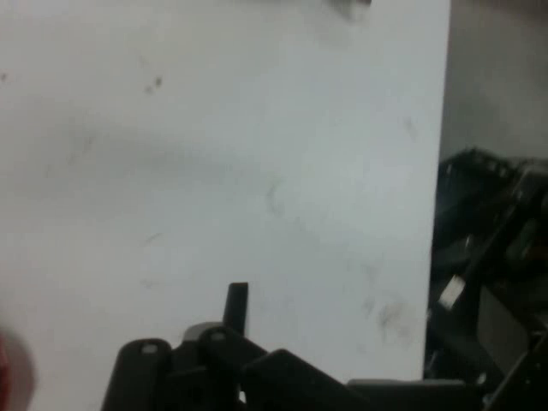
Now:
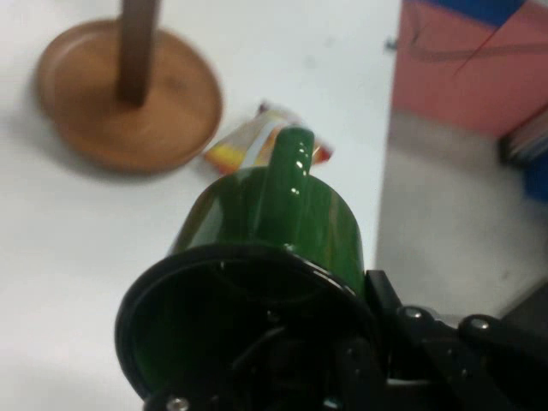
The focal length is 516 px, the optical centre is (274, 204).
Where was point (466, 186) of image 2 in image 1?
[530, 33]
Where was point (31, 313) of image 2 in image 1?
[189, 89]
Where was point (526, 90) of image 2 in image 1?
out of view
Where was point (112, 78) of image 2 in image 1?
out of view
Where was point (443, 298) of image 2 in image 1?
[509, 140]
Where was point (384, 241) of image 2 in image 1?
[449, 92]
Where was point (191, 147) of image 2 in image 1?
out of view
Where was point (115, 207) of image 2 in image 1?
[235, 12]
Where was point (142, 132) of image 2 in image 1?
out of view
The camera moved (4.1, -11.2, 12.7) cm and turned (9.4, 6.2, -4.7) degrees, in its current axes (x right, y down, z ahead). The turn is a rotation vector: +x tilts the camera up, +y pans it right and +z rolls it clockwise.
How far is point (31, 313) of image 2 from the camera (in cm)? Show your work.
Same point in image 1: (189, 89)
Lens distortion: small
With the camera's turn undone = (189, 89) rotated by (-9.4, -6.2, 4.7) degrees = (139, 165)
Shift in y = 165 − 313 = -148 px
Pixels from centre = 165 − 204 = -39 px
Depth = (focal length × move down − pixels from centre × move ahead) ÷ shift = (516 × (-11.2) − (-39) × 12.7) ÷ (-148) = (-5779.2 − (-495.3)) ÷ (-148) = -5283.9 ÷ (-148) = 35.7 cm
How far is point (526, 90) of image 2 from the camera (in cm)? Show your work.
Same point in image 1: out of view, so can't triangulate
Depth by eye ≈ 120.6 cm
